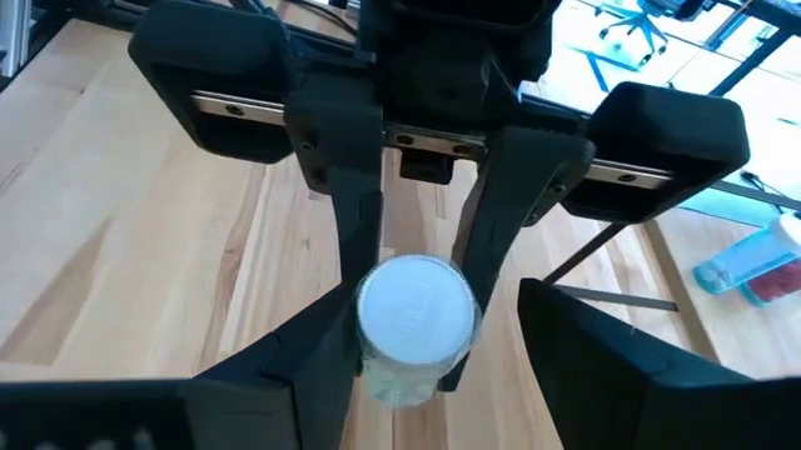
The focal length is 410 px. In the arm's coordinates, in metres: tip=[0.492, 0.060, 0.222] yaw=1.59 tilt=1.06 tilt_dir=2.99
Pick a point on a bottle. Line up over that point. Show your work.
Bottle: pixel (418, 313)
Where the gripper would land: (324, 448)
Gap right in the image ≈ -0.013 m, ignoring height (the point only appears right of the landing spot because of the viewpoint)
Gap up in the image ≈ -0.014 m, ignoring height (the point only appears above the landing spot because of the viewpoint)
Image right, in the arm's axes = (cos(yaw), sin(yaw)) = (cos(1.59), sin(1.59)) = (-0.019, 1.000)
Image up, in the arm's axes = (-sin(yaw), cos(yaw)) = (-1.000, -0.019)
Move = gap right · image right + gap up · image up = -0.013 · (-0.019, 1.000) + (-0.014) · (-1.000, -0.019) = (0.014, -0.013) m
Target = tip + move = (0.492, 0.060) + (0.014, -0.013) = (0.506, 0.047) m
Distance to move = √(0.014² + (-0.013)²) = 0.019 m
Already lined up (within 0.02 m)? 0.019 < 0.02, so yes
